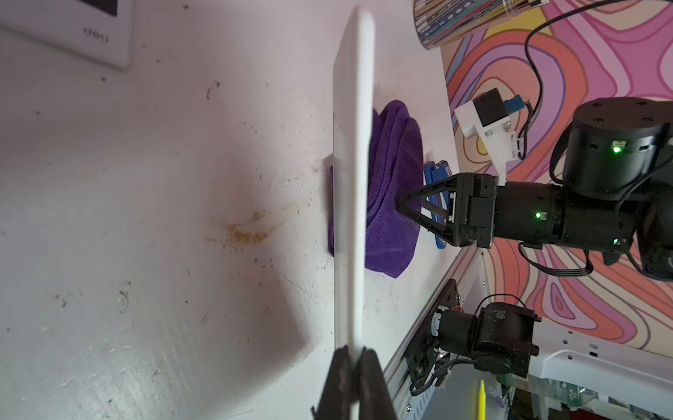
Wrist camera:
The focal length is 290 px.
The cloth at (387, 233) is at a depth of 32.6 centimetres.
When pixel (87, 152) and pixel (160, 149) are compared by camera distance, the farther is pixel (160, 149).
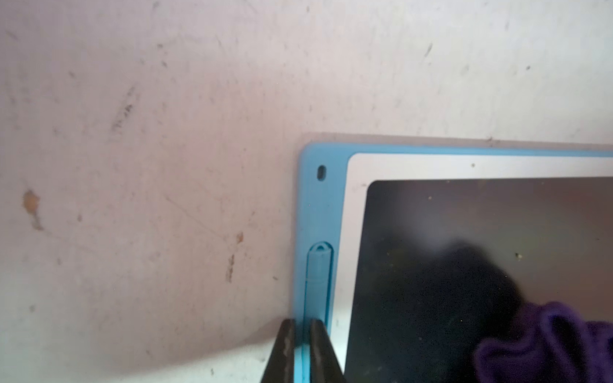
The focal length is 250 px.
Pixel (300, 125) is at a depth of 7.8 centimetres.
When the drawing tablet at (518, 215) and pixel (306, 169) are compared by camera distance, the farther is the drawing tablet at (518, 215).
